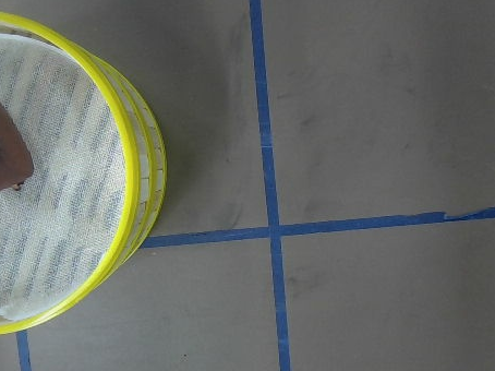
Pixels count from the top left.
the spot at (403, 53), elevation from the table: 0.0 cm
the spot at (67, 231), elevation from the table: 8.7 cm
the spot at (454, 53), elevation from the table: 0.0 cm
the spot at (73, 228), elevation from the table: 8.7 cm
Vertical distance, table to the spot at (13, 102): 8.6 cm
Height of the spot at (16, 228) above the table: 8.7 cm
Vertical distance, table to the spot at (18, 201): 8.6 cm
